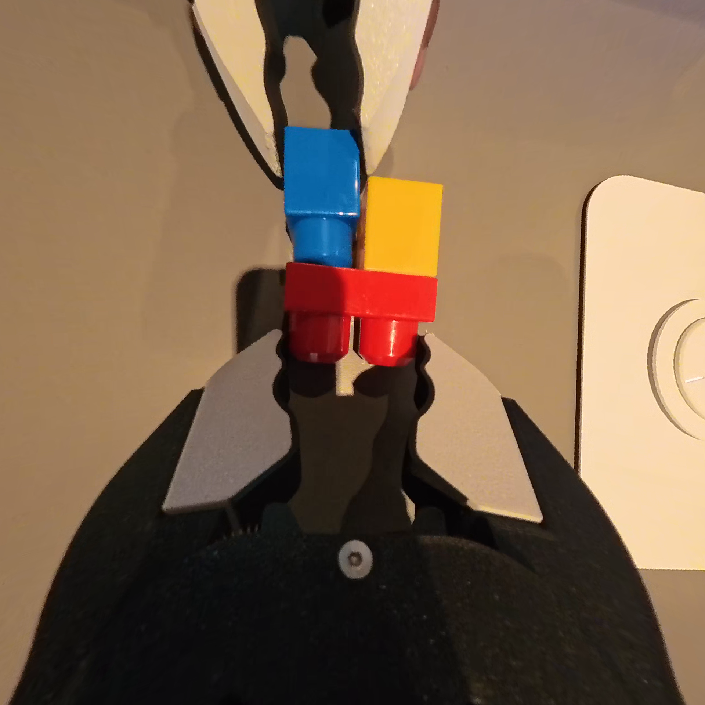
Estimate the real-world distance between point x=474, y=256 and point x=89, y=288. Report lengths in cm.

about 19.3 centimeters

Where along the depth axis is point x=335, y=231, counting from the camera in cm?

about 12.4 centimeters

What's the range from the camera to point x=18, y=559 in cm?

about 12.2 centimeters

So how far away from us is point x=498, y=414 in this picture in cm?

about 8.6 centimeters

